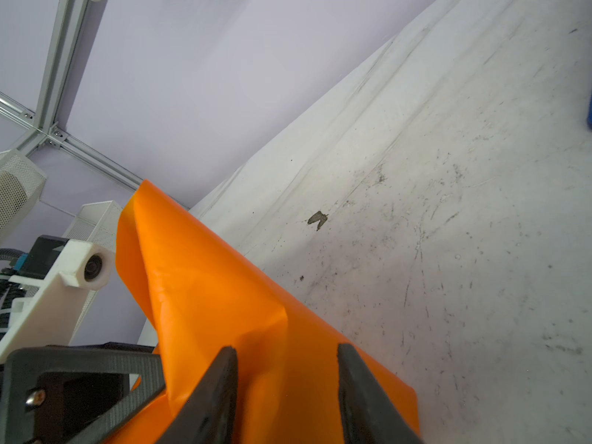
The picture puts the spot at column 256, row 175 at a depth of 0.521 m.
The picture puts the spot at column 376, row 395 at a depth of 0.070 m.
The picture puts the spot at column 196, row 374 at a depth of 0.091 m.
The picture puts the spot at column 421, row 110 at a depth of 0.284 m.
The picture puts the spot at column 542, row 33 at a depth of 0.227 m.
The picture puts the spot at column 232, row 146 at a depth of 0.602 m.
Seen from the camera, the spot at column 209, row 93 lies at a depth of 0.508 m.
